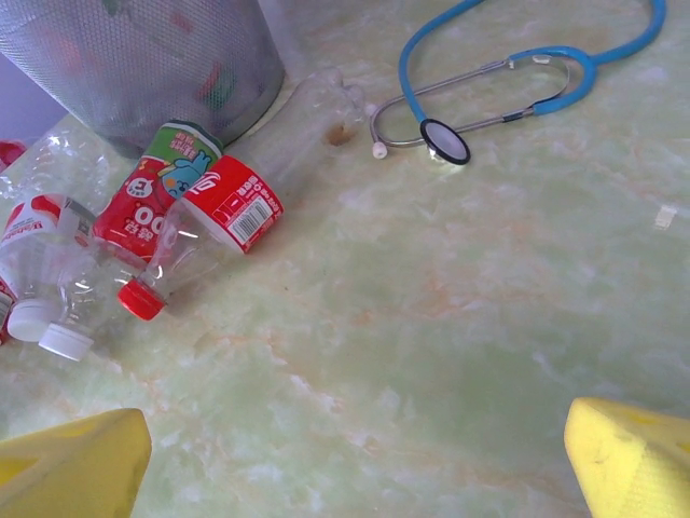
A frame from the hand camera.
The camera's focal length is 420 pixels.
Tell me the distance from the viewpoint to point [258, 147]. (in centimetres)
39.2 centimetres
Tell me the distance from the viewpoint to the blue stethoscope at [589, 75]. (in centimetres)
32.2 centimetres
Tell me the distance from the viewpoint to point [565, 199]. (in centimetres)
28.1 centimetres
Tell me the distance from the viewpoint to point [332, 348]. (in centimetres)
27.2 centimetres
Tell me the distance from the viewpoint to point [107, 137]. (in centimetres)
40.6 centimetres
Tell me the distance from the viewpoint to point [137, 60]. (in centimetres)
32.8 centimetres
